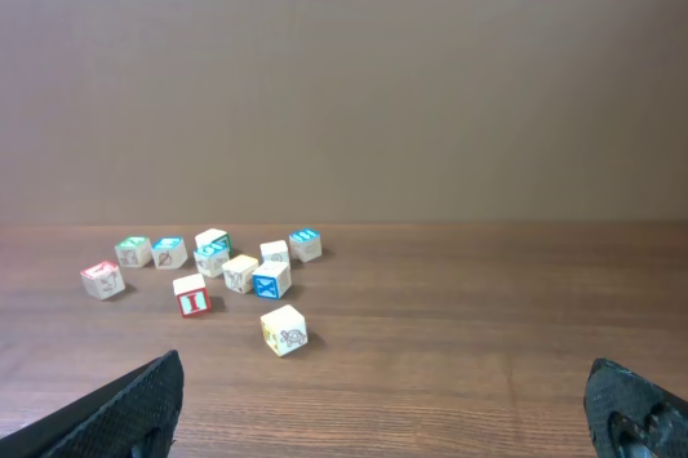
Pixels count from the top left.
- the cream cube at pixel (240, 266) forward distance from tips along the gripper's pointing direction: 13.3 inches
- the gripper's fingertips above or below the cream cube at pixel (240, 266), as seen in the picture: below
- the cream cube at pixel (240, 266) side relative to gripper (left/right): left
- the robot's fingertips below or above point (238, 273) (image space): below
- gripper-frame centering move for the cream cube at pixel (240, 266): left: 6.5 inches, down: 6.6 inches
